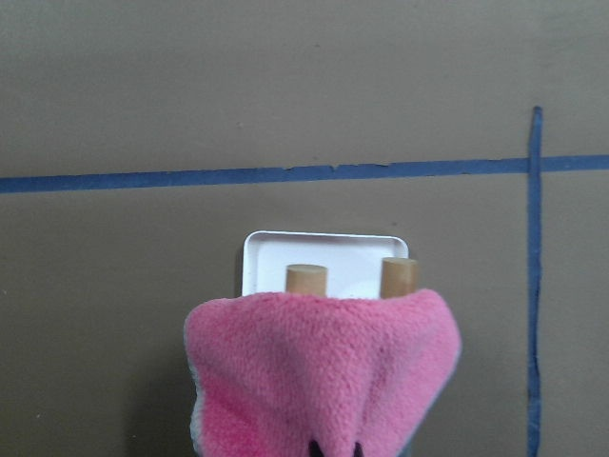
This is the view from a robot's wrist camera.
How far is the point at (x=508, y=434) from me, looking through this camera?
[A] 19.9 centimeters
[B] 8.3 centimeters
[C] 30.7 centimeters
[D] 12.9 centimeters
[C] 30.7 centimeters
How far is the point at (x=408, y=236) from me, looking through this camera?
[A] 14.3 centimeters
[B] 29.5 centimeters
[B] 29.5 centimeters
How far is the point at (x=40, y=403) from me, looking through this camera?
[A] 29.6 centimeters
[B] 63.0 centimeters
[A] 29.6 centimeters
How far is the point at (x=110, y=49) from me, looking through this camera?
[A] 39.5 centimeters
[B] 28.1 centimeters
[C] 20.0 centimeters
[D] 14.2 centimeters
[B] 28.1 centimeters
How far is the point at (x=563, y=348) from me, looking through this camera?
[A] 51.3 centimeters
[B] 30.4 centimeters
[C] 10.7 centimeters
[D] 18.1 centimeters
[B] 30.4 centimeters
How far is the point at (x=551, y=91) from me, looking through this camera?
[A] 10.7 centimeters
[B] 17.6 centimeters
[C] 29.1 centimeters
[C] 29.1 centimeters
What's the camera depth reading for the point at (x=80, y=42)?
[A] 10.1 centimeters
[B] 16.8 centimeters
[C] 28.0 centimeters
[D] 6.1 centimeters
[C] 28.0 centimeters
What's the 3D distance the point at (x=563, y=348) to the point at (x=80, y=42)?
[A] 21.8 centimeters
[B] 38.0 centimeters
[B] 38.0 centimeters
